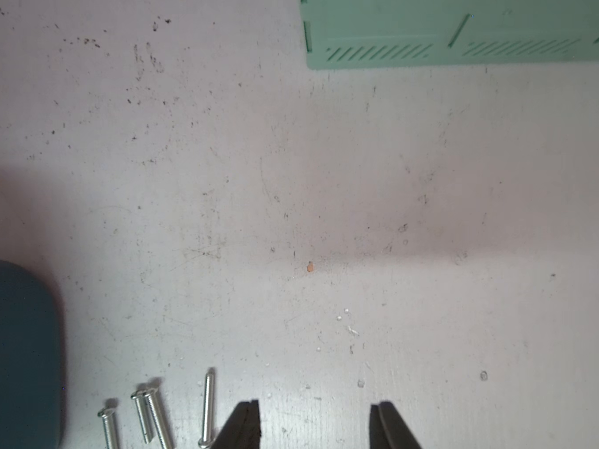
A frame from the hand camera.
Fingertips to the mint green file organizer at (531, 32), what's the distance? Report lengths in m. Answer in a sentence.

The Euclidean distance from the gripper fingertips to the mint green file organizer at (531, 32) is 0.207 meters.

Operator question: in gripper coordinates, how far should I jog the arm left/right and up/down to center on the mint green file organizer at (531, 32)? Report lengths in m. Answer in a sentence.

The sideways and vertical offset from the gripper's axis to the mint green file organizer at (531, 32) is 0.112 meters right and 0.115 meters up.

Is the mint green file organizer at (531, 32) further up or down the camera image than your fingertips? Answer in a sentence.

In the camera image, the mint green file organizer at (531, 32) appears further up.

